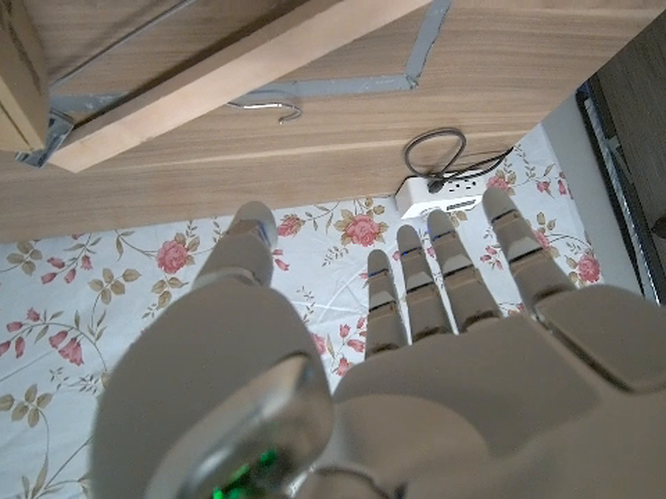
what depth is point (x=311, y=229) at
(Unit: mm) 535mm.
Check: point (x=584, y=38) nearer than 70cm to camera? Yes.
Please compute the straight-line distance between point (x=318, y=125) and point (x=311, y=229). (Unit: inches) 8.5in.
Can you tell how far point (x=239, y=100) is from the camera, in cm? 28.8cm.
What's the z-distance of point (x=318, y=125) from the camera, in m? 0.340m.
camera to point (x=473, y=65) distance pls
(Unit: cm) 28.7cm.
